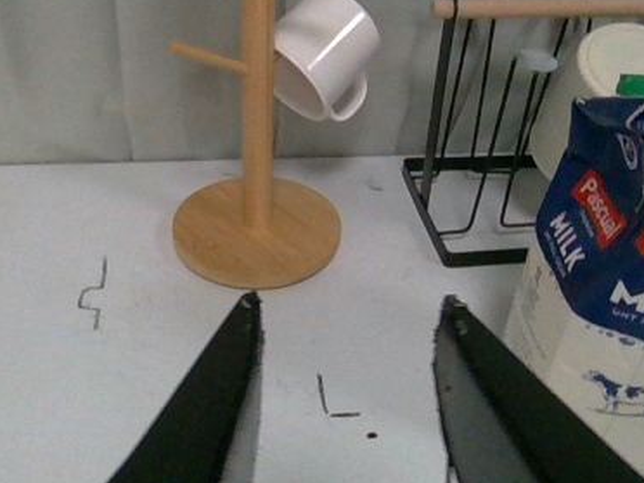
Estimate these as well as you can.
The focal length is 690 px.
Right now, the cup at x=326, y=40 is 368 mm from the gripper tips.
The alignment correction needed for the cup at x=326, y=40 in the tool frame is 26 mm right and 94 mm down.
